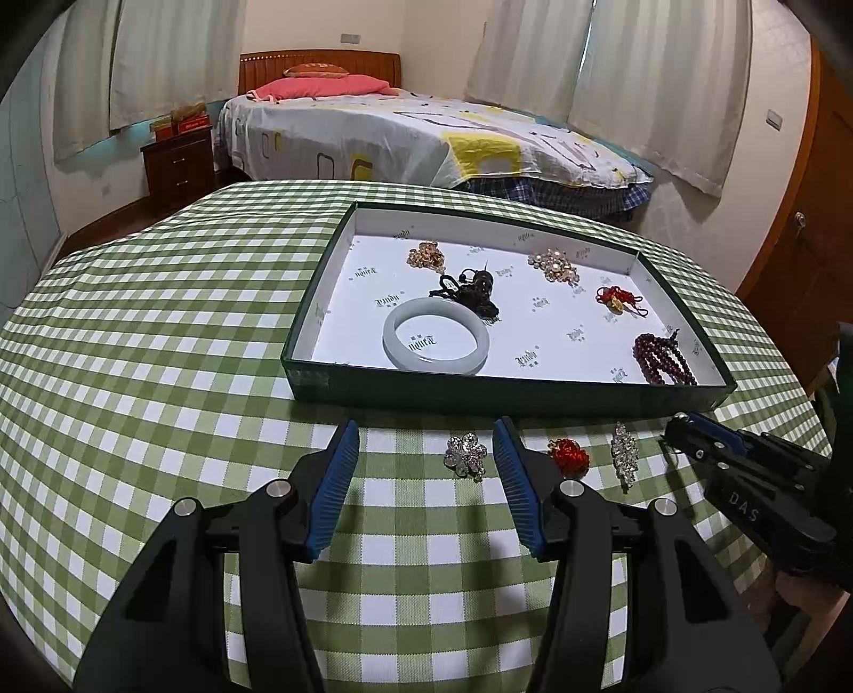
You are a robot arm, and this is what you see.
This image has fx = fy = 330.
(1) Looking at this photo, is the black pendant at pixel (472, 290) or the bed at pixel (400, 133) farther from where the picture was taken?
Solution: The bed.
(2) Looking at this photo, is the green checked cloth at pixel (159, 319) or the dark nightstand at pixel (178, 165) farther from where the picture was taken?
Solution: The dark nightstand.
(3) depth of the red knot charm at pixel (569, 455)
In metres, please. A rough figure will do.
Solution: 0.15 m.
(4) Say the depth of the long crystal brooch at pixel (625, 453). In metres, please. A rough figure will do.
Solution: 0.17 m.
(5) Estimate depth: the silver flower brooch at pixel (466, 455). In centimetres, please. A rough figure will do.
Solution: 16 cm.
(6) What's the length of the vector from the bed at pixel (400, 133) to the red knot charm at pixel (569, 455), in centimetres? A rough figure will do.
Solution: 62 cm.
